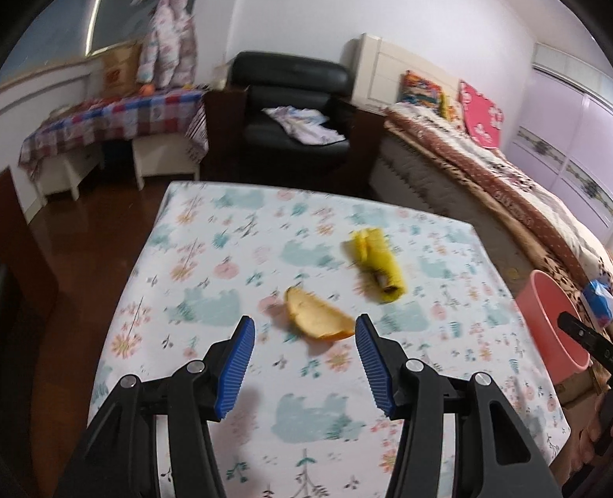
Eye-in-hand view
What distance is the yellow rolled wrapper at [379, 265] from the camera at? 24.5 centimetres
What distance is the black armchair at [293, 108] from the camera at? 123.7 centimetres
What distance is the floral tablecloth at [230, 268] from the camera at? 22.7 centimetres
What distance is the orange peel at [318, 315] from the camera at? 19.5 centimetres
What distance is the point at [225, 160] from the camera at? 108.6 centimetres
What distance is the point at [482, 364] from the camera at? 18.7 centimetres
